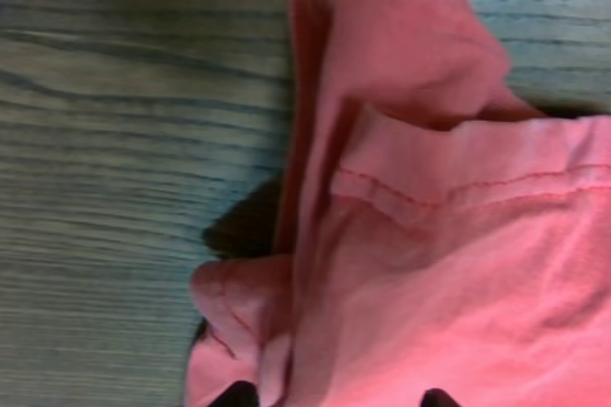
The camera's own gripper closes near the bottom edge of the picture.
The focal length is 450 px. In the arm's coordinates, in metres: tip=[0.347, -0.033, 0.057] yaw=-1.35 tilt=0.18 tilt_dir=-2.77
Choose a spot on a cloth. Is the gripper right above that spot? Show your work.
Cloth: at (524, 262)
Going straight down, the gripper lands at: (334, 232)
Error right in the image ≈ 0.054 m
Error up in the image ≈ 0.004 m
Image right, in the arm's axes = (cos(yaw), sin(yaw)) = (cos(-1.35), sin(-1.35)) = (0.219, -0.976)
Image up, in the arm's axes = (-sin(yaw), cos(yaw)) = (0.976, 0.219)
Move = error right * image right + error up * image up = 0.054 * (0.219, -0.976) + 0.004 * (0.976, 0.219) = (0.016, -0.052) m
New position = tip + move = (0.347, -0.033) + (0.016, -0.052) = (0.363, -0.085) m
Length of the move = sqrt(0.016^2 + (-0.052)^2) = 0.054 m
Lined up (within 0.02 m)? 0.054 >= 0.02, so no
